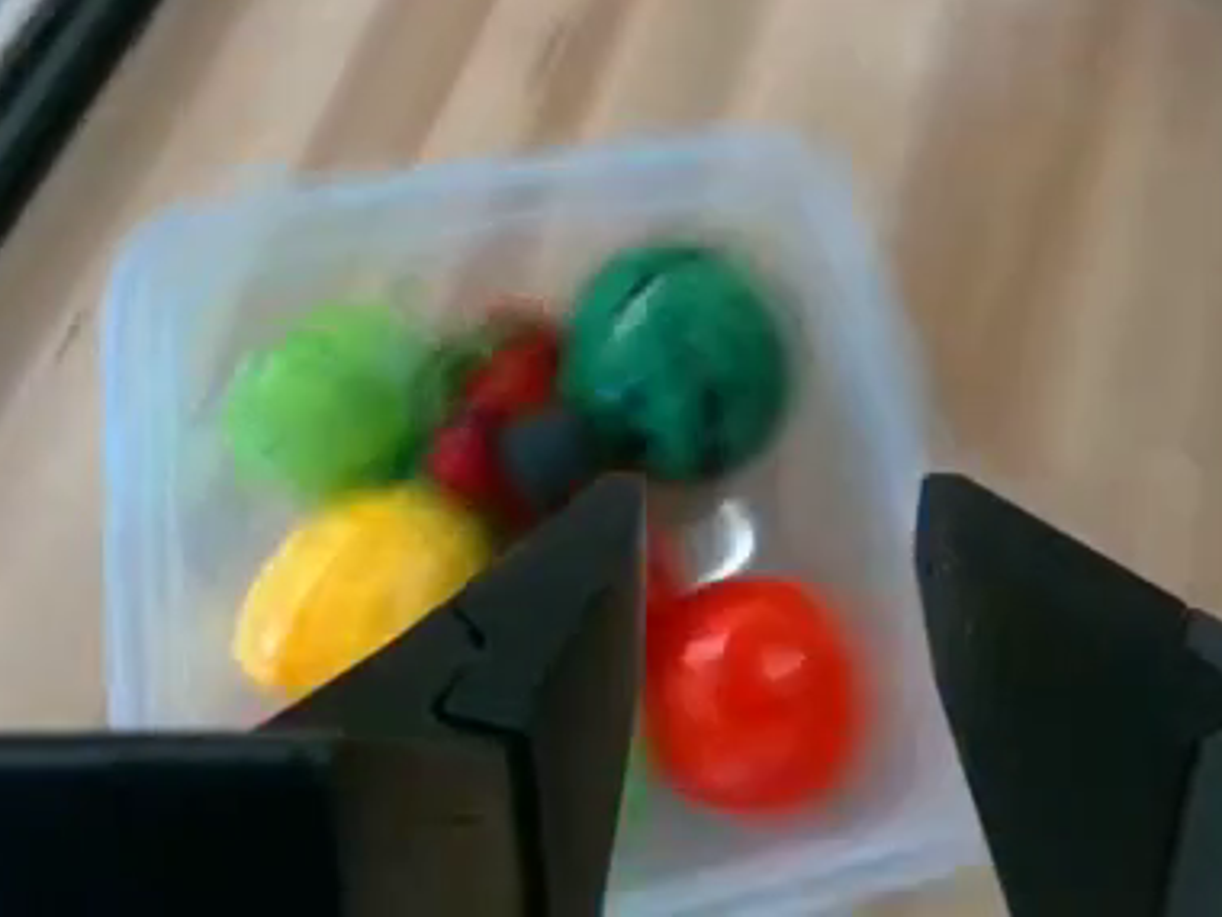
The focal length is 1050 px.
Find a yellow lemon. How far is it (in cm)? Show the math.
Pixel: (387, 551)
Edge pixels: (240, 660), (452, 503)
Span in pixels = √((452 − 240)² + (660 − 503)²) = 264 px
Real span ≈ 5.4 cm
Depth = focal length × real span / span in pixels = 1050 × 5.4 / 264 = 21.5 cm
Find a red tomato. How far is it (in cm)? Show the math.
Pixel: (750, 693)
Edge pixels: (752, 580), (752, 812)
Span in pixels = 812 − 580 = 232 px
Real span ≈ 4.9 cm
Depth = focal length × real span / span in pixels = 1050 × 4.9 / 232 = 22.2 cm
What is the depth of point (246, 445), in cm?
23.7
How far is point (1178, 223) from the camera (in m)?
0.336
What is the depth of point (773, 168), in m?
0.324
